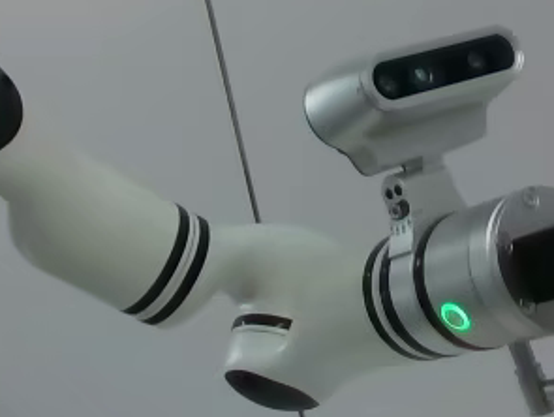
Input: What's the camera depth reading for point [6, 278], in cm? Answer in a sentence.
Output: Relative to the camera, point [6, 278] sits at a depth of 87.2 centimeters.
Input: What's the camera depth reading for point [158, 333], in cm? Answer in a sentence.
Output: Relative to the camera, point [158, 333] sits at a depth of 88.5 centimeters.
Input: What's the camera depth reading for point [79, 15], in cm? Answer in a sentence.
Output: Relative to the camera, point [79, 15] sits at a depth of 87.2 centimeters.
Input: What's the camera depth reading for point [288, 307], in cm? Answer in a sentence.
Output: Relative to the camera, point [288, 307] sits at a depth of 52.1 centimeters.
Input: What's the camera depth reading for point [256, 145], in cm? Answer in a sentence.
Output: Relative to the camera, point [256, 145] sits at a depth of 88.7 centimeters.
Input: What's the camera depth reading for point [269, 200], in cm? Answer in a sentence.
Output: Relative to the camera, point [269, 200] sits at a depth of 88.9 centimeters.
